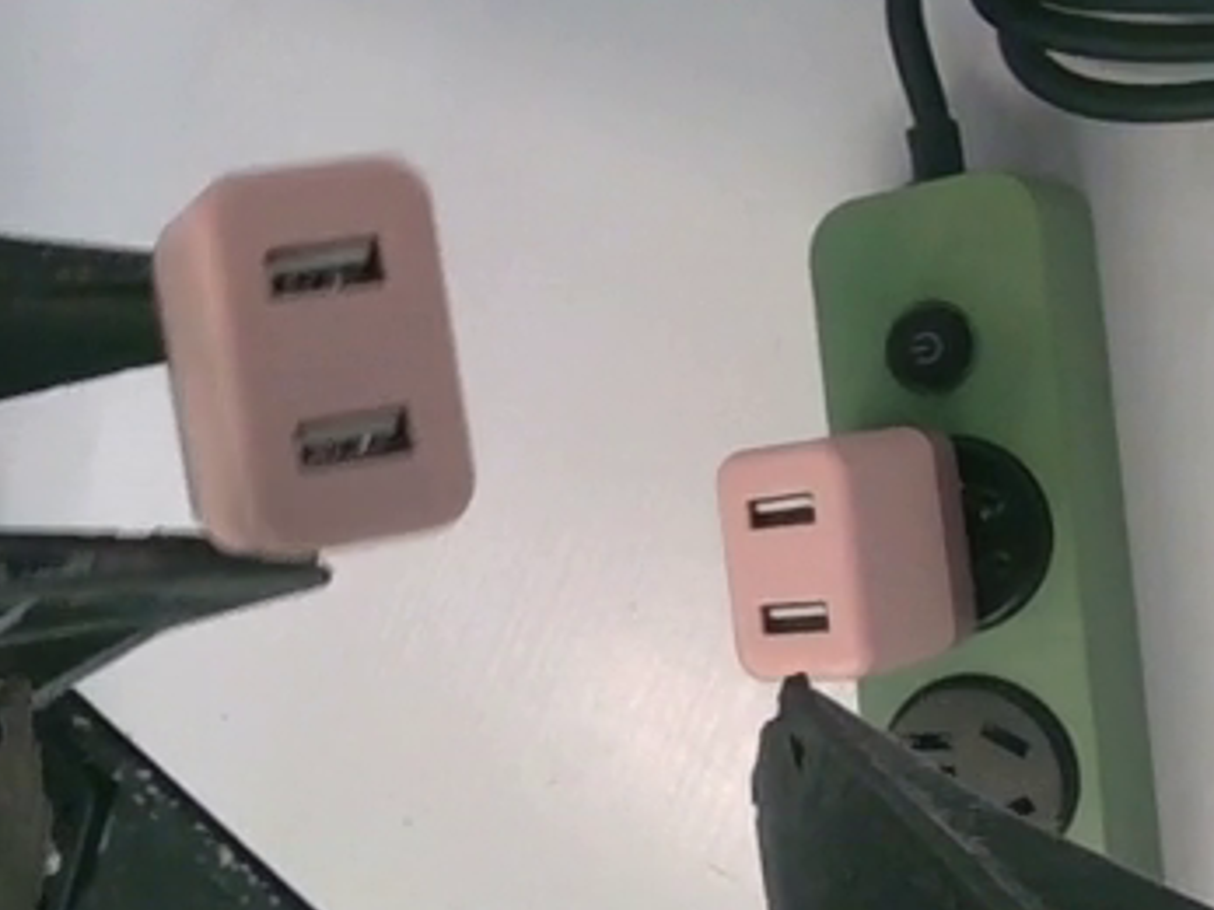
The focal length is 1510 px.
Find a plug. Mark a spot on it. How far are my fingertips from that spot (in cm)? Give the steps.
Where the fingertips would meet: pixel (402, 708), depth ≈ 14.9 cm
Plug: pixel (299, 274), depth ≈ 15.3 cm
Ahead = object depth − fingertip depth = 15.3 − 14.9 = 0.4 cm
Right of the fingertips ≈ -1.0 cm
Down from the fingertips ≈ -4.3 cm
Distance = √(ahead² + right² + down²) = √(0.4² + (-1.0)² + (-4.3)²) = 4.4 cm
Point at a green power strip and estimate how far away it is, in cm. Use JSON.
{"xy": [1019, 708], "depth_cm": 27.1}
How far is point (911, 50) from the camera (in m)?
0.285
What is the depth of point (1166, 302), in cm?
27.9
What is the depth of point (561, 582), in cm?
37.3
